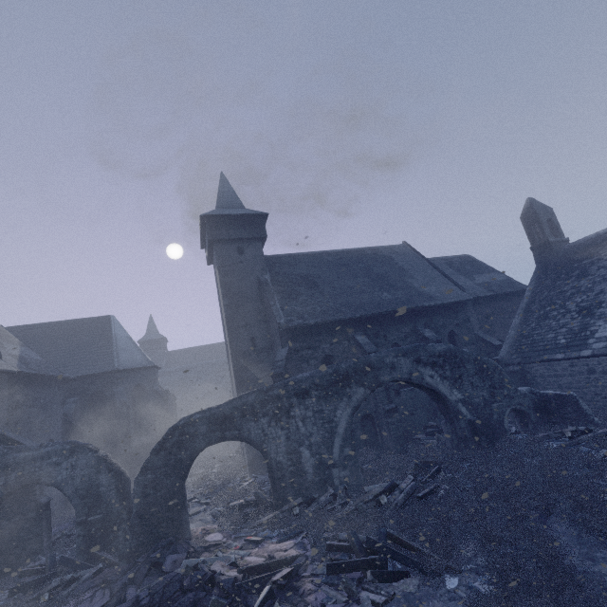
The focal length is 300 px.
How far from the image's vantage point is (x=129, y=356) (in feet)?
72.9

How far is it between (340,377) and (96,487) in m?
9.33

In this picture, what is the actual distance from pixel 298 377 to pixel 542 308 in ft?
51.0

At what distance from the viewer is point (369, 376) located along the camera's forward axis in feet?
40.2

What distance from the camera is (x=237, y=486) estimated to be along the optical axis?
45.9ft

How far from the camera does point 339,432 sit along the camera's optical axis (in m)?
11.5

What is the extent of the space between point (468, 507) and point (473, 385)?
6.35 meters

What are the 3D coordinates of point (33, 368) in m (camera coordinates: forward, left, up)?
(15.05, 13.38, -3.22)

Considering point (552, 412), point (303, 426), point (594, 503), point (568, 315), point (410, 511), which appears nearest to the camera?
point (594, 503)

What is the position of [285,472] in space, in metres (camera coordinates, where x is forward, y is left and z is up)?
(10.66, 0.65, -5.94)

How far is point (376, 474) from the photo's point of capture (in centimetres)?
1125

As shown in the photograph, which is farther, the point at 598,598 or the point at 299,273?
the point at 299,273

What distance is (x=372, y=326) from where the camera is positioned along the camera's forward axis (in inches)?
699

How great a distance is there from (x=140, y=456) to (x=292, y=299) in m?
14.7

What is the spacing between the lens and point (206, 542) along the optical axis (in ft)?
32.4

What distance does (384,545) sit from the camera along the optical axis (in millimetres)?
6992

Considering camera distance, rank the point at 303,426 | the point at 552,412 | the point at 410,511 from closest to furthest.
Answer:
1. the point at 410,511
2. the point at 303,426
3. the point at 552,412

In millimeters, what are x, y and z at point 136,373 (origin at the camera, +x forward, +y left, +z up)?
(21656, 11945, -4974)

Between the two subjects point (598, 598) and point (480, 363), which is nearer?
point (598, 598)

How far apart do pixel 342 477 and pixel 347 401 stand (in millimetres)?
2655

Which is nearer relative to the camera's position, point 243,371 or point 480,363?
point 480,363

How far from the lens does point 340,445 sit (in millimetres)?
11359

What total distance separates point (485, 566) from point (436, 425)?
36.7 feet
